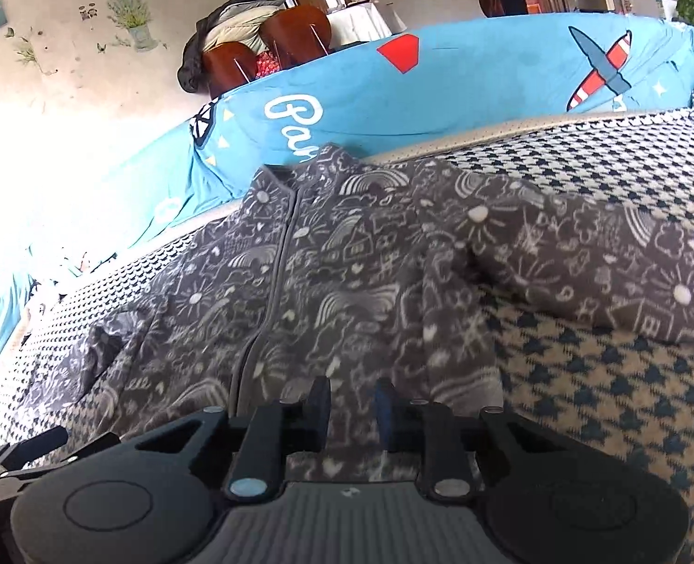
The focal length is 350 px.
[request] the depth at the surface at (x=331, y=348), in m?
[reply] ~0.236 meters
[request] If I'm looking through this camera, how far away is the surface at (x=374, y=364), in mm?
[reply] ~211 millimeters
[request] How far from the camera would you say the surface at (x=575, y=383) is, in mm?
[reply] ~159 millimeters
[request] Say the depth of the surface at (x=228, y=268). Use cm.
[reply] ~37.4 centimeters
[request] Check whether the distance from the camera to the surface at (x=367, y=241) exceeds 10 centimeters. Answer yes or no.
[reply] yes
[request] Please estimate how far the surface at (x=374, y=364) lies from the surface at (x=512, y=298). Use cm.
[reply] ~10.8 centimeters
